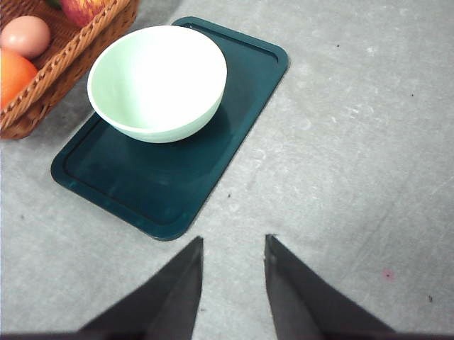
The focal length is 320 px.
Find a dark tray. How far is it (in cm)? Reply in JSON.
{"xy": [154, 185], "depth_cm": 32.3}
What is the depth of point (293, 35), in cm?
41.2
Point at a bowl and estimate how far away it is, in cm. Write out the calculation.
Location: (157, 81)
Endpoints: (101, 53), (216, 110)
Size in pixels = sqrt((216 - 101)**2 + (110 - 53)**2) = 128 px
Real size ~ 13.0 cm
Distance = focal length * real size / size in pixels = 320 * 13.0 / 128 = 32.5 cm
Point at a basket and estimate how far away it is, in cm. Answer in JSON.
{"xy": [73, 51], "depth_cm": 32.8}
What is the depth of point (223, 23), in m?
0.428
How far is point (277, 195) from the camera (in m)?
0.317
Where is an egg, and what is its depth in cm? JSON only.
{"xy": [25, 35], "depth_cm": 36.6}
